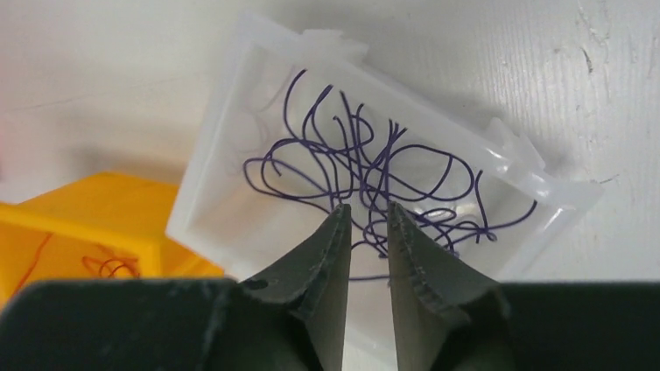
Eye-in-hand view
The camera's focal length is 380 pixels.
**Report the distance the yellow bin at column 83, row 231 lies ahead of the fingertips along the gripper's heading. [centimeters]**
1.7

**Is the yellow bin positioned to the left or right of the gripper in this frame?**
left

